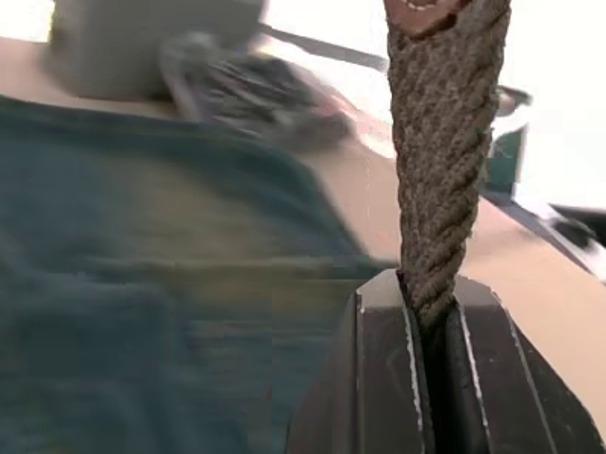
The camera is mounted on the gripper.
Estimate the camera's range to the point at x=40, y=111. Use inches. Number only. 15.8
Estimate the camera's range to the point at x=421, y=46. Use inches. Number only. 3.0
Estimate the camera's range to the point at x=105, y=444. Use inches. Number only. 8.9
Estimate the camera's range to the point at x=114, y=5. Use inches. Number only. 17.6
